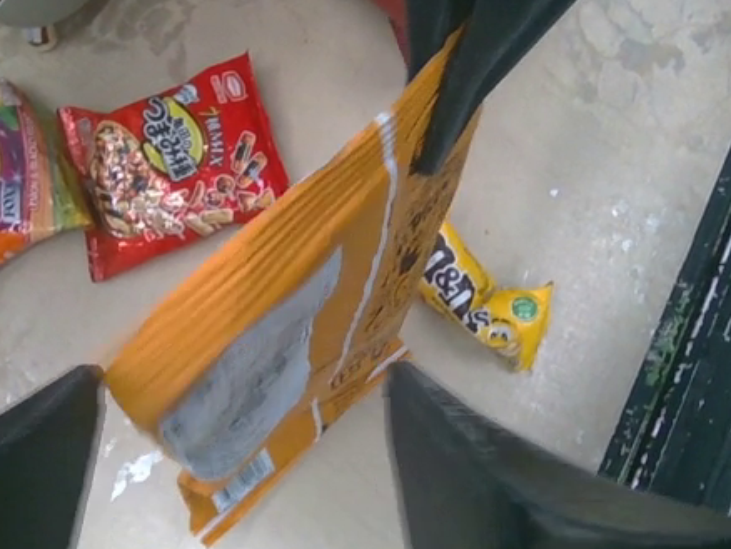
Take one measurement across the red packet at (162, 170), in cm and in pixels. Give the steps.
Physical size ~ 12.2 cm
Edges: (89, 192), (270, 138)
Apparent size = sqrt((270 - 89)**2 + (192 - 138)**2) = 189 px
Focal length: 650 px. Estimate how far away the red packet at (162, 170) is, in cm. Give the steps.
Depth = focal length * physical size / apparent size = 650 * 12.2 / 189 = 42.0 cm
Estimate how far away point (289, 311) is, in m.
0.169
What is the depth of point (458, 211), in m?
0.441
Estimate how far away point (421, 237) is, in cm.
24.6
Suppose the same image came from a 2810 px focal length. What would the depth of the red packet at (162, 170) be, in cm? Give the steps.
Depth = focal length * physical size / apparent size = 2810 * 12.2 / 189 = 181.4 cm
